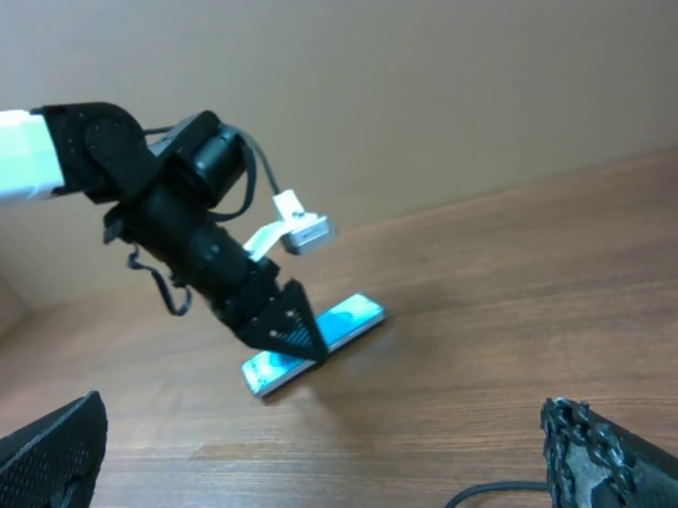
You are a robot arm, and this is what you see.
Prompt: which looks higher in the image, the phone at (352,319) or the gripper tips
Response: The phone at (352,319).

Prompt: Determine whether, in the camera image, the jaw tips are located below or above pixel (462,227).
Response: Below.

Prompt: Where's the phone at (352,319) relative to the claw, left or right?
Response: Right.

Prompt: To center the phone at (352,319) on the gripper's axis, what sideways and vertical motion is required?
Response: 2.2 cm to the right, then 17.0 cm down.

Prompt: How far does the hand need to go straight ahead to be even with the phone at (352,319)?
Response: 30.2 cm.

